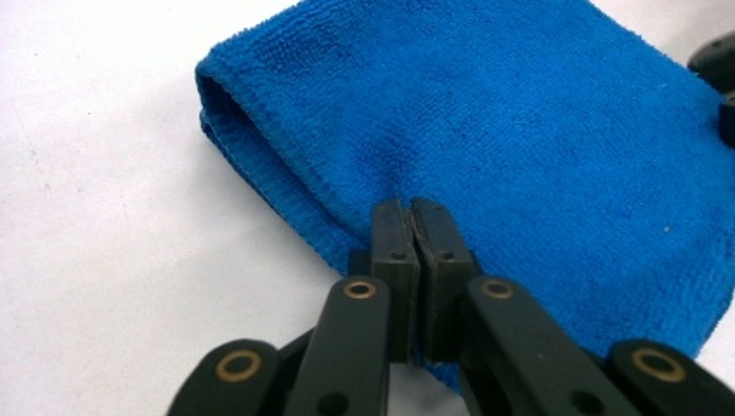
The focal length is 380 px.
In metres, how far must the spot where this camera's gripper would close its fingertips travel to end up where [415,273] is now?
0.039

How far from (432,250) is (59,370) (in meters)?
0.102

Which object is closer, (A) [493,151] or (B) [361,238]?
(B) [361,238]

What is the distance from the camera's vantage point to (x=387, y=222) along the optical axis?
0.293ft

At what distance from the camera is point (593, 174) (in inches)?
4.85

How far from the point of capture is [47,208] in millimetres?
113

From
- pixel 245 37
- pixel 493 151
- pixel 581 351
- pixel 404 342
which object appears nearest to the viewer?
pixel 581 351

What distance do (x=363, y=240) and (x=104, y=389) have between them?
0.257 ft

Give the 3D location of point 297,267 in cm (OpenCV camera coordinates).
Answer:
(-2.2, 1.8, 11.5)

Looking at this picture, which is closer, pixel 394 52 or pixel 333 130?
pixel 333 130

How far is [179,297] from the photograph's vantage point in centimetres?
10.8

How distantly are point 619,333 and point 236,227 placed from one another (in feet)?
0.367

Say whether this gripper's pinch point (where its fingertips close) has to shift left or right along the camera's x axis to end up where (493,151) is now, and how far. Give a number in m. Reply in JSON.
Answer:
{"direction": "right", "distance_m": 0.031}

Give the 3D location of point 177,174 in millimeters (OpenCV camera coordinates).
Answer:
(-62, -11, 123)

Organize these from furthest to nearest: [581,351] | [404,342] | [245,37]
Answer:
[245,37], [404,342], [581,351]

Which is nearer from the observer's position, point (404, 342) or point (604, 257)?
point (404, 342)

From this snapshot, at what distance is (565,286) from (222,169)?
0.361 feet

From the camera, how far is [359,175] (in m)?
0.104

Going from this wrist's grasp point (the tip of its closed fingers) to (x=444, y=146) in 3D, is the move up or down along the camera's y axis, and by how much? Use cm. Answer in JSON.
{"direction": "up", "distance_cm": 2.7}

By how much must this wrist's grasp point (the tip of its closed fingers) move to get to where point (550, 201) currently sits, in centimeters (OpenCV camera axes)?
(4.6, -0.9, 0.0)

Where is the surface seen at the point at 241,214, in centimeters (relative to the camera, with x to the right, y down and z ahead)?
(-4.0, 0.2, 12.0)

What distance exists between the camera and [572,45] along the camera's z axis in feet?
0.507

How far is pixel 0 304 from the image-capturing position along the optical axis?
0.102 meters

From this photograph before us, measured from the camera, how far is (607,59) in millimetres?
153

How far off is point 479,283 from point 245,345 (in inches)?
1.67

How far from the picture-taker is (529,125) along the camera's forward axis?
0.129m

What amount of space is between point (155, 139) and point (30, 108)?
4.3cm
